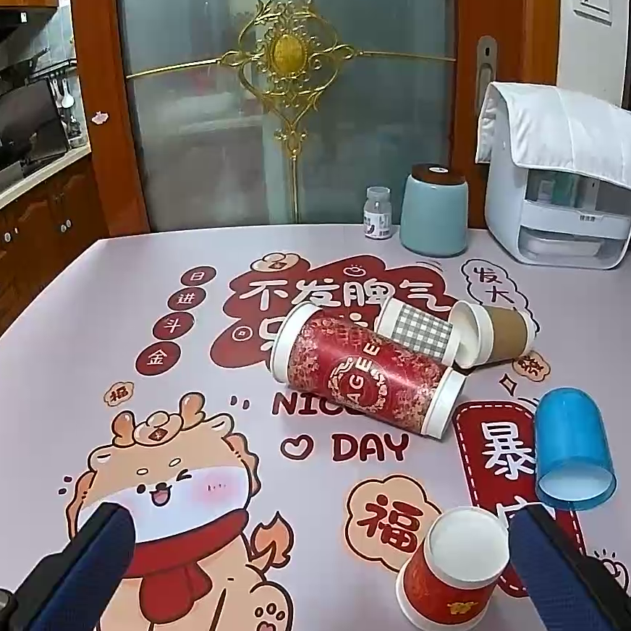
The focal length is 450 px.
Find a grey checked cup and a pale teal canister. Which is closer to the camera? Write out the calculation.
Grey checked cup: pixel (417, 333), depth ≈ 43.9 cm
Pale teal canister: pixel (433, 210), depth ≈ 64.0 cm
Compare the depths: 43.9 < 64.0
Closer: grey checked cup
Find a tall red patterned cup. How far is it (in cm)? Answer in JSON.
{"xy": [367, 380], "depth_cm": 38.4}
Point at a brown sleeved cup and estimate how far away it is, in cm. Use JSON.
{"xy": [497, 333], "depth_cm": 44.3}
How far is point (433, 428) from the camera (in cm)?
37.6
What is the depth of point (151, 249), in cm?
76.4
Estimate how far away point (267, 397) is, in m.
0.45
